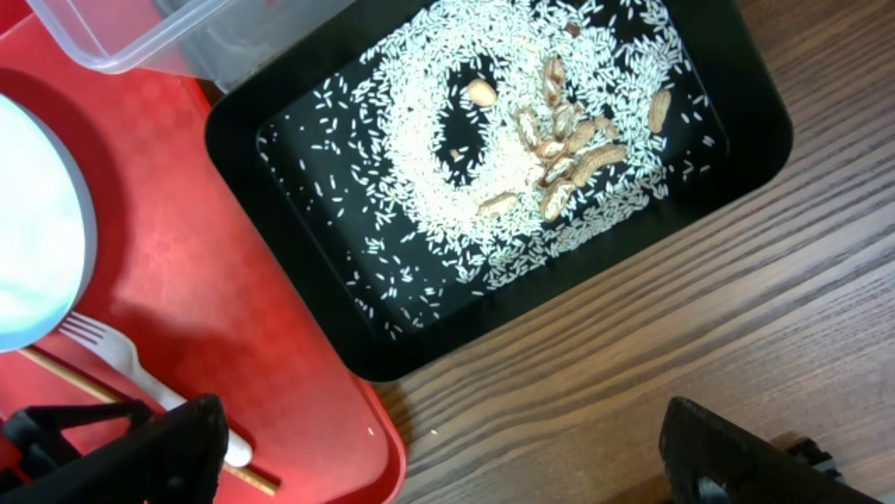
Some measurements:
the depth at the wooden chopstick at pixel 60,370 in inches? Round it. Use a full sentence. Along the camera's viewing axis, the wooden chopstick at pixel 60,370 is 13 inches out.
How far ahead of your fingertips is the black tray at pixel 750,126, counting only the way the gripper faces in inches? Round it. Use a full sentence. Looking down the gripper's axis, the fingertips are behind the black tray at pixel 750,126 by 7 inches.
Do I correct left or right to get aligned with the black tray at pixel 750,126? Use a full sentence. For alignment with the black tray at pixel 750,126, the direction of travel is right.
What lateral offset do the fingertips have to make up to be aligned with the wooden chopstick at pixel 60,370 in inches? Round it. Use a full sentence. The left/right gap between the gripper fingers and the wooden chopstick at pixel 60,370 measures 11 inches left.
need the TCP aimed at the black tray at pixel 750,126, camera frame up or down? Use a full sentence. For the jaws to point directly at the black tray at pixel 750,126, the camera frame direction is up.
